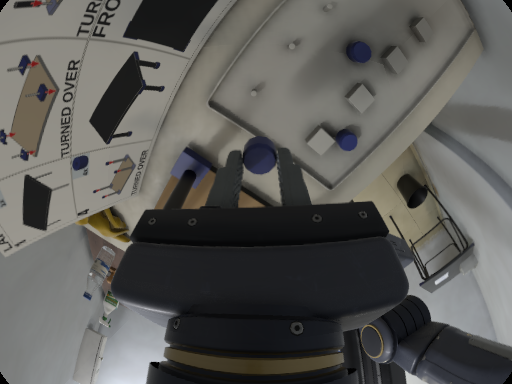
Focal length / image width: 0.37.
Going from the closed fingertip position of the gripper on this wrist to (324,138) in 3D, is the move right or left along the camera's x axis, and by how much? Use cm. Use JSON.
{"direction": "right", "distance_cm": 9.0}

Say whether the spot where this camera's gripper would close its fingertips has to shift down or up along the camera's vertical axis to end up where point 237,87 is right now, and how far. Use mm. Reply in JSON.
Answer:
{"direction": "up", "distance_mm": 105}

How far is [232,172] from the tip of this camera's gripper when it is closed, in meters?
0.042

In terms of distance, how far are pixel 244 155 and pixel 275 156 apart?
1.00 inches

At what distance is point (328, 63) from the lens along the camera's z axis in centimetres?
18.9

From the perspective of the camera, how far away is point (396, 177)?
1.232 m

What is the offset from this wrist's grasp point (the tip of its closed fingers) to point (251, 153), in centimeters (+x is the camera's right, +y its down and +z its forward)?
(-0.7, -0.2, -1.3)

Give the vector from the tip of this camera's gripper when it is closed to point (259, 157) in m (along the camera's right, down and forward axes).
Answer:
(-0.001, 0.001, -0.010)

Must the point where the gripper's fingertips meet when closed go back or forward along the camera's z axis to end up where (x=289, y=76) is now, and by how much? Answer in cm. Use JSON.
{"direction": "forward", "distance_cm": 4.3}

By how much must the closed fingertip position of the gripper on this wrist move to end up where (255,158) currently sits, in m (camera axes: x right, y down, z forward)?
(-0.004, 0.002, -0.010)

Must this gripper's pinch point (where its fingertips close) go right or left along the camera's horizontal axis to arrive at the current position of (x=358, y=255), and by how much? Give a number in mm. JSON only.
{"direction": "right", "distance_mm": 31}

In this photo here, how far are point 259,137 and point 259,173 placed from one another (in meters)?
0.031

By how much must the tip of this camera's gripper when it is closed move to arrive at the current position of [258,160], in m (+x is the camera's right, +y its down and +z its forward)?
(-0.001, 0.003, -0.009)

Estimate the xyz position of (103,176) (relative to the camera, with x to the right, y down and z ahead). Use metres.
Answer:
(-0.225, -0.023, 0.215)

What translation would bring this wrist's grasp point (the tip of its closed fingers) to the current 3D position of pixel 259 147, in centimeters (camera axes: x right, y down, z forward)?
(-0.1, -0.6, -1.6)

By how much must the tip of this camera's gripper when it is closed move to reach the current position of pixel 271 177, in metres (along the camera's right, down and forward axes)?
(0.022, 0.005, 0.144)

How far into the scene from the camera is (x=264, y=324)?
0.116 feet

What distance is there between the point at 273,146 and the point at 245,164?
0.028 meters

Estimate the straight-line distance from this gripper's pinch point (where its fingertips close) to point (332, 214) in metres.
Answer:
0.101

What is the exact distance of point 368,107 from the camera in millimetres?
219
